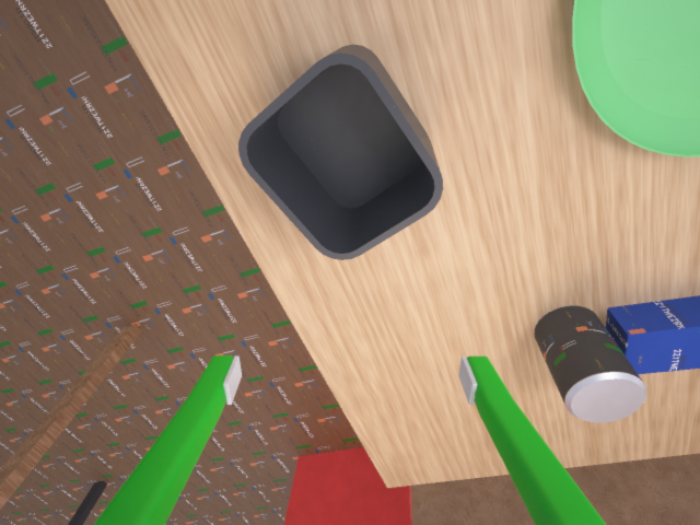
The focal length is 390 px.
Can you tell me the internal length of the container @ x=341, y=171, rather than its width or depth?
About 0.122 m
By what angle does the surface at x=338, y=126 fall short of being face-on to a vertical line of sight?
About 0 deg
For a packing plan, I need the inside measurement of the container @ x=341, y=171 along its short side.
About 0.107 m
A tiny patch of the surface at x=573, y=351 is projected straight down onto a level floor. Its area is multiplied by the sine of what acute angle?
About 0 deg
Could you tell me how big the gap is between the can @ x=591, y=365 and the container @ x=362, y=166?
About 0.235 m
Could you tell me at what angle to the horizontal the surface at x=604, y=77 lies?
About 30 deg
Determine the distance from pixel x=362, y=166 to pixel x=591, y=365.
About 0.298 m
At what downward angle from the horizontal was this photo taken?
About 57 deg
